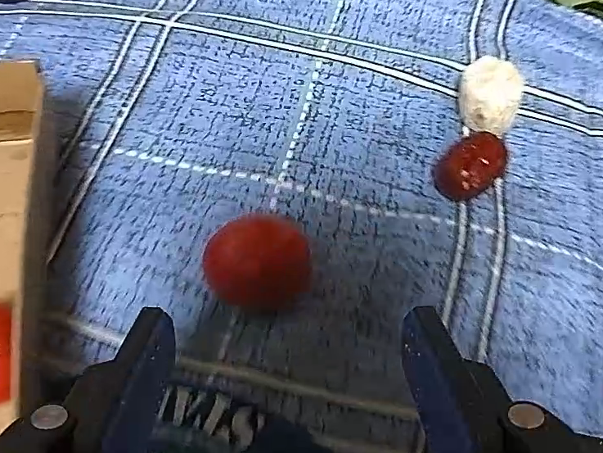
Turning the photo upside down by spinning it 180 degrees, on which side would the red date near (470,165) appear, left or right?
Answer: Left
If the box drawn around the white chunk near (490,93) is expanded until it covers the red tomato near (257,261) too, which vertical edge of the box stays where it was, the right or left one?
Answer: Right
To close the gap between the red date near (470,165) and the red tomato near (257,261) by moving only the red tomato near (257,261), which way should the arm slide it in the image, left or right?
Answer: Right
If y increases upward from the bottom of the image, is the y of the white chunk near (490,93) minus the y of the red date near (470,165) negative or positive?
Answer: Positive
